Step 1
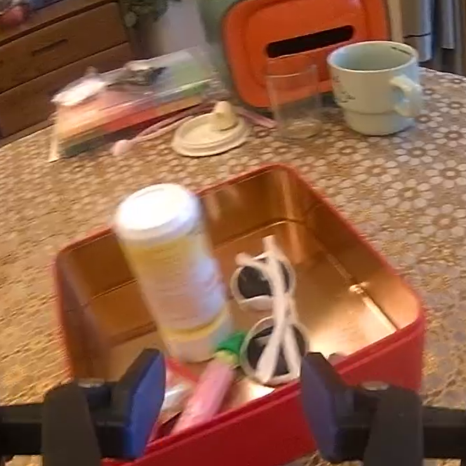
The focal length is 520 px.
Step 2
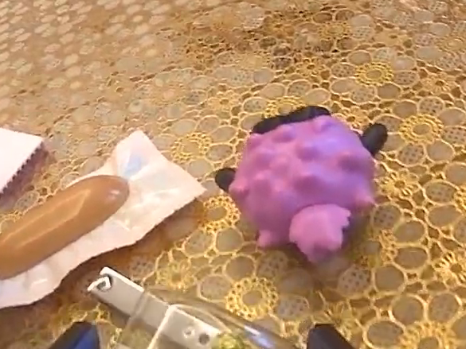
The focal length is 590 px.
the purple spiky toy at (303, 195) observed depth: 19.1 centimetres
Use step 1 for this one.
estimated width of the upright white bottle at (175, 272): 4.4 centimetres
